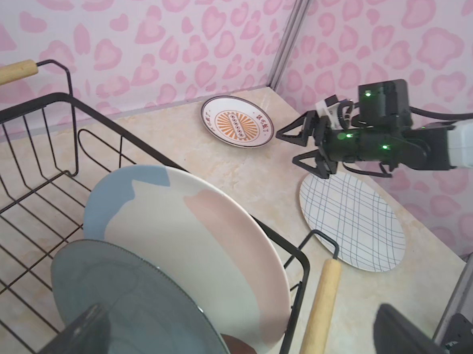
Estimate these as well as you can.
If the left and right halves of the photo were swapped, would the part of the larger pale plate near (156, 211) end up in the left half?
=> No
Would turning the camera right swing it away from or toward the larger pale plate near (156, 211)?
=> Away from
